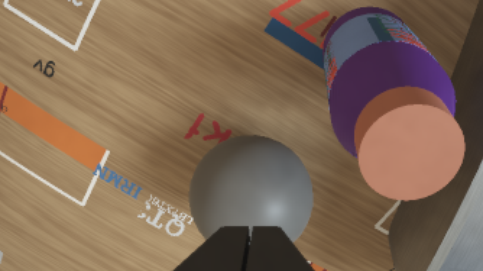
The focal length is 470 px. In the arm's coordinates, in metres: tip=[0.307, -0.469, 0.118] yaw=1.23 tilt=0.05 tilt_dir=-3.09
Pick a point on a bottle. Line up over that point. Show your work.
Bottle: at (391, 105)
Spot straight below the gripper: (278, 58)
Gap right in the picture ≈ 0.034 m
Gap up in the picture ≈ 0.016 m, ignoring height (the point only appears below the landing spot because of the viewpoint)
Picture right, in the arm's axes = (cos(yaw), sin(yaw)) = (cos(1.23), sin(1.23)) = (0.334, 0.942)
Picture up, in the arm's axes = (-sin(yaw), cos(yaw)) = (-0.942, 0.334)
Move = gap right × picture right + gap up × picture up = 0.034 × (0.334, 0.942) + 0.016 × (-0.942, 0.334) = (-0.004, 0.037) m
New position = tip + move = (0.307, -0.469) + (-0.004, 0.037) = (0.303, -0.432) m
Distance to move = √((-0.004)² + 0.037²) = 0.037 m
Already lined up (within 0.02 m)? 0.037 ≥ 0.02, so no
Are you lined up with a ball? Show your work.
Ball: at (250, 187)
Spot straight below the gripper: (278, 58)
Gap right in the picture ≈ -0.010 m
Gap up in the picture ≈ -0.038 m
Picture right, in the arm's axes = (cos(yaw), sin(yaw)) = (cos(1.23), sin(1.23)) = (0.334, 0.942)
Picture up, in the arm's axes = (-sin(yaw), cos(yaw)) = (-0.942, 0.334)
Move = gap right × picture right + gap up × picture up = -0.010 × (0.334, 0.942) + (-0.038) × (-0.942, 0.334) = (0.032, -0.022) m
New position = tip + move = (0.307, -0.469) + (0.032, -0.022) = (0.339, -0.491) m
Distance to move = √(0.032² + (-0.022)²) = 0.039 m
Lined up (within 0.02 m)? 0.039 ≥ 0.02, so no
